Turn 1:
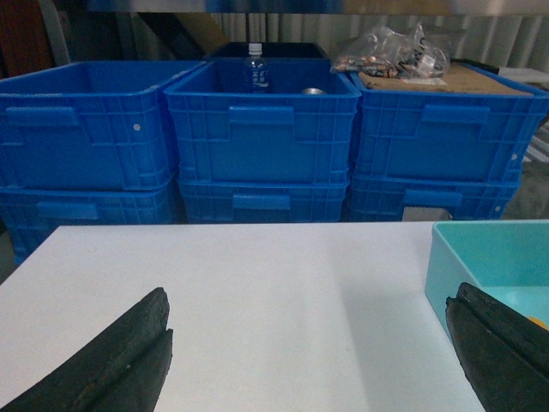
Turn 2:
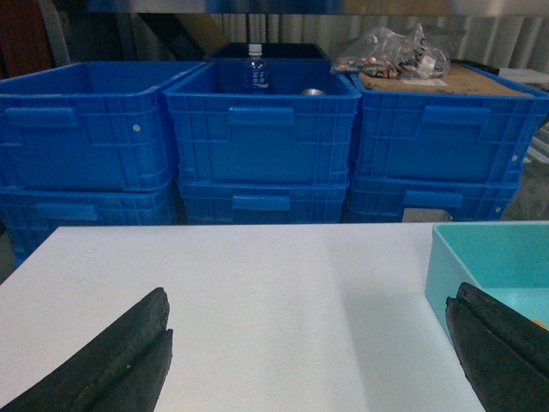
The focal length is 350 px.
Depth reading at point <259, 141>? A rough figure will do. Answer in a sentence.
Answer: The camera sees point <259, 141> at a depth of 58 cm.
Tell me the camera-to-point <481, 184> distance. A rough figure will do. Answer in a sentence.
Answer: The estimated depth of point <481, 184> from the camera is 64 cm.
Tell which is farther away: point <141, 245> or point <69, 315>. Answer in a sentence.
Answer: Between point <69, 315> and point <141, 245>, the one that lies farther from the camera is point <141, 245>.
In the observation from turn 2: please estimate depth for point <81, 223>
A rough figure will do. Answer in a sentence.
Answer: From where the picture was taken, point <81, 223> is about 61 cm away.
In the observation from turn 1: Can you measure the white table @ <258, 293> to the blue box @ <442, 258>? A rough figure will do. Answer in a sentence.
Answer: Measured in 3D, the distance from the white table @ <258, 293> to the blue box @ <442, 258> is 23 cm.
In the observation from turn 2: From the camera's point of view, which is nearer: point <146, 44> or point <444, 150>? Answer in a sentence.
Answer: Between point <146, 44> and point <444, 150>, the one closer to the camera is point <444, 150>.
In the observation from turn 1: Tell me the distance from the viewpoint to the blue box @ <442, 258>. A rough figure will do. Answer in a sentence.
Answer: In camera coordinates, the blue box @ <442, 258> has a depth of 39 cm.
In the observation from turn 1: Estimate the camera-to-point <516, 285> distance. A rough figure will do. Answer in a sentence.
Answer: From where the picture was taken, point <516, 285> is about 46 cm away.
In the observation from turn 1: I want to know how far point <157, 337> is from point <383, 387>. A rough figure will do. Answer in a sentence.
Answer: The actual distance between point <157, 337> and point <383, 387> is close to 31 cm.
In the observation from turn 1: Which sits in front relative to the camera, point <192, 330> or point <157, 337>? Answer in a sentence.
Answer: Of point <192, 330> and point <157, 337>, the lower depth value goes to point <157, 337>.
